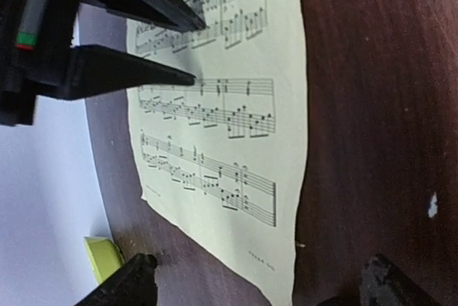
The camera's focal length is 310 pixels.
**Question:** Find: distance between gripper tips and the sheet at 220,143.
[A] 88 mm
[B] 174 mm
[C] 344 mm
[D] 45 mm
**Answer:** [A]

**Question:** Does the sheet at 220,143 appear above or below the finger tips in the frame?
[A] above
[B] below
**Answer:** [A]

